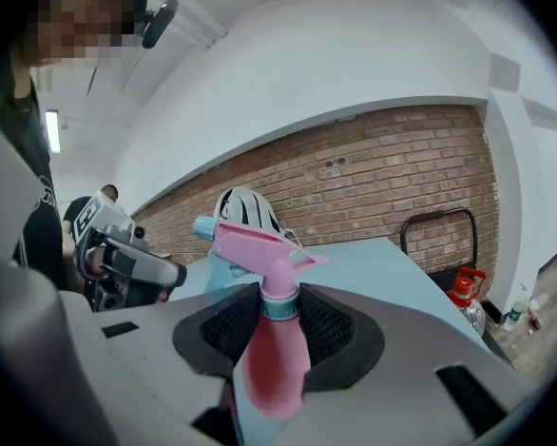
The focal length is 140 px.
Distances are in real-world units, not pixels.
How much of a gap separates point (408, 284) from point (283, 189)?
29.58 inches

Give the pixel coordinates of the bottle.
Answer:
(273, 356)

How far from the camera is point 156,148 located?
47.23 inches

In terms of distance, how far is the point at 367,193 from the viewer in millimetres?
685

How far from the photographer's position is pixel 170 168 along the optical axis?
110.2 centimetres

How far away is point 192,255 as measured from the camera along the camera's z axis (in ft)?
4.354

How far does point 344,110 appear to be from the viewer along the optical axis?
0.563m

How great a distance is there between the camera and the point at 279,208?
888 mm

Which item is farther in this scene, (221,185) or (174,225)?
(174,225)

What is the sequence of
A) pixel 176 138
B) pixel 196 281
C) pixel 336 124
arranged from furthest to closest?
pixel 176 138 > pixel 336 124 > pixel 196 281

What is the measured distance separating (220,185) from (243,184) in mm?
221

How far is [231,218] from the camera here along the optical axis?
0.622 meters

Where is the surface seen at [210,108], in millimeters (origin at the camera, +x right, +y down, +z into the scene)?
(-514, -847, 837)

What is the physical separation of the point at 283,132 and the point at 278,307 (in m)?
0.848

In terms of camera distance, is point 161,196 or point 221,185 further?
point 161,196

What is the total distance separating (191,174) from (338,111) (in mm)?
1123

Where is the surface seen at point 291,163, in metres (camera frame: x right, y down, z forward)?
(0.077, -0.359, 0.817)

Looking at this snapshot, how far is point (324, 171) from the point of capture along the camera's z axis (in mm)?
754
